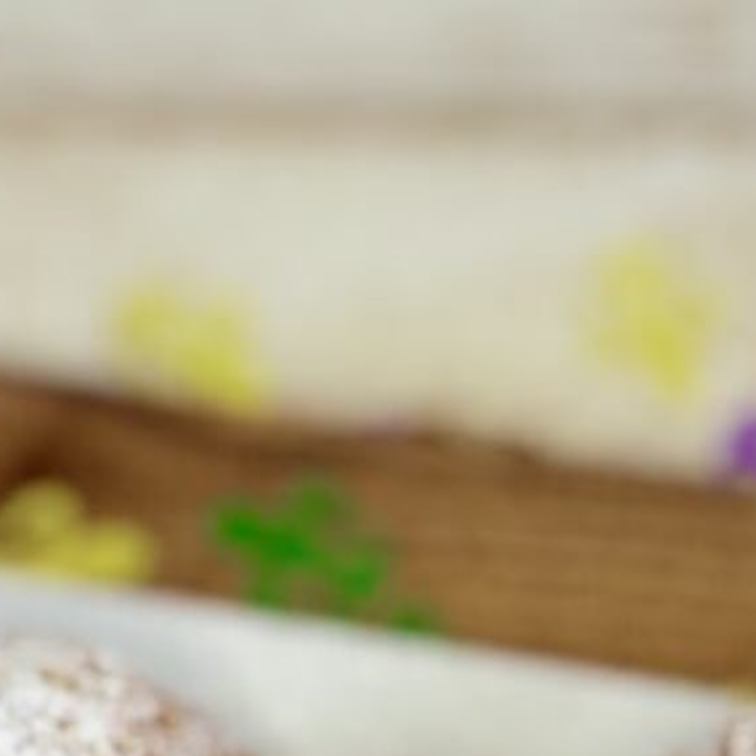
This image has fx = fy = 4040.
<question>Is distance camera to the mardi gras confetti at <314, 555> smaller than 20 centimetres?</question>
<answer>no</answer>
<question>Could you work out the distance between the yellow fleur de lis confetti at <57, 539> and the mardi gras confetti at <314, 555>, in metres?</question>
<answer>about 0.028 metres</answer>
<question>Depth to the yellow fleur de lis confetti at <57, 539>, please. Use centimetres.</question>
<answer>about 43.3 centimetres</answer>
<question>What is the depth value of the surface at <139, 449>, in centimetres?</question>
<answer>about 43.4 centimetres</answer>
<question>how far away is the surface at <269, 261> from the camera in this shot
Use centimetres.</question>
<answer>about 47.0 centimetres</answer>
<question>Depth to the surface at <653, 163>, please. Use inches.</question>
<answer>about 18.7 inches</answer>
